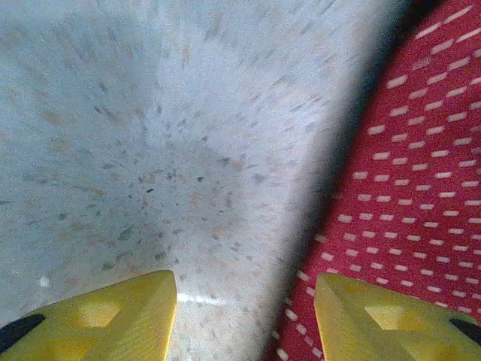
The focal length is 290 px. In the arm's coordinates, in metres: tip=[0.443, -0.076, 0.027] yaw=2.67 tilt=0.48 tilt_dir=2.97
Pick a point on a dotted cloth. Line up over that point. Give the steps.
Dotted cloth: pixel (401, 231)
Spot straight below the gripper: (224, 259)
Offset right in the image ≈ 0.088 m
Offset up in the image ≈ -0.006 m, ignoring height (the point only appears above the landing spot because of the viewpoint)
Image right, in the arm's axes = (cos(yaw), sin(yaw)) = (cos(2.67), sin(2.67)) = (-0.891, 0.454)
Image up, in the arm's axes = (-sin(yaw), cos(yaw)) = (-0.454, -0.891)
Move = offset right × image right + offset up × image up = 0.088 × (-0.891, 0.454) + (-0.006) × (-0.454, -0.891) = (-0.076, 0.045) m
Target = tip + move = (0.443, -0.076) + (-0.076, 0.045) = (0.367, -0.031) m
Distance to move = √((-0.076)² + 0.045²) = 0.088 m
Already lined up (within 0.02 m)? 0.088 ≥ 0.02, so no
